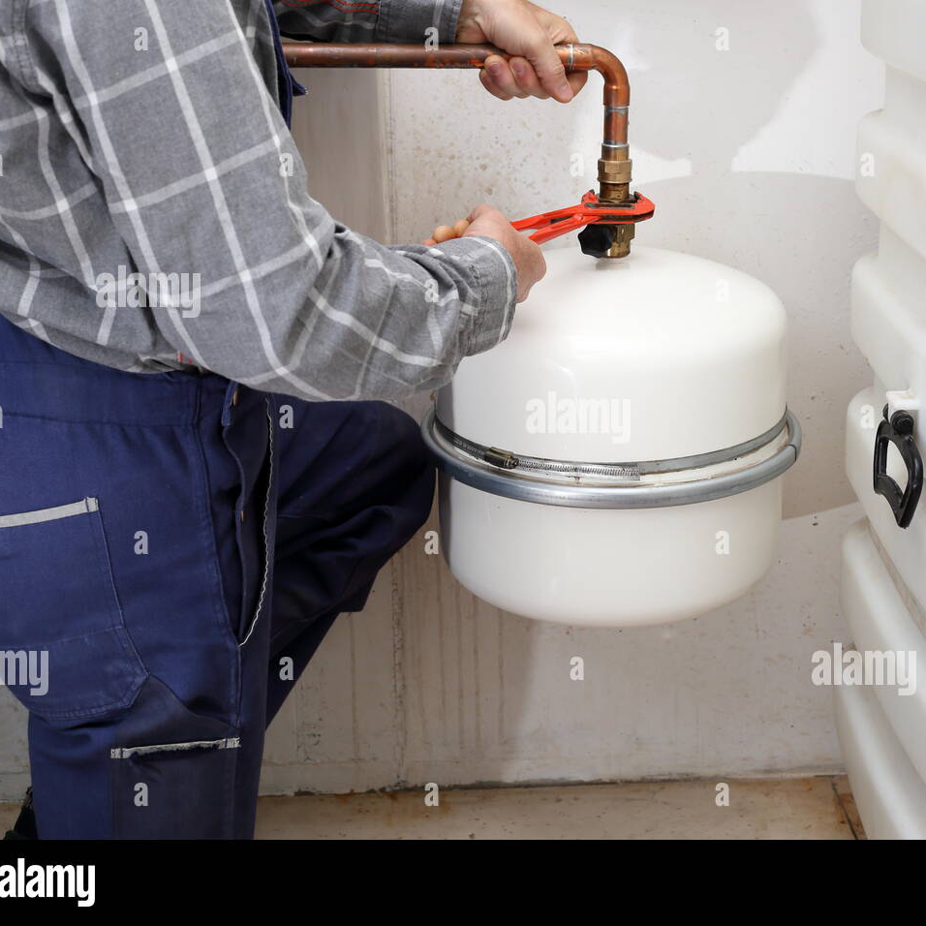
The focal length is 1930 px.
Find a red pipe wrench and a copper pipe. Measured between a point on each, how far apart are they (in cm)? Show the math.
Red pipe wrench: at (586, 216), depth ≈ 202.1 cm
Copper pipe: at (477, 59), depth ≈ 201.7 cm
Difference in the image plane ≈ 19.9 cm
Depth difference = 202.1 − 201.7 = 0.4 cm
Distance = √(difference in the image plane² + depth difference²) = √(19.9² + 0.4²) = 19.9 cm
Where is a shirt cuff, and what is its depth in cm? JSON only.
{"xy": [488, 293], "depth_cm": 179.5}
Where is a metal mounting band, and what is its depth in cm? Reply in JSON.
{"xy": [621, 490], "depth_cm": 189.0}
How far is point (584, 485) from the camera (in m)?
1.901
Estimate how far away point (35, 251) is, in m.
1.655
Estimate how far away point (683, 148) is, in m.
2.257
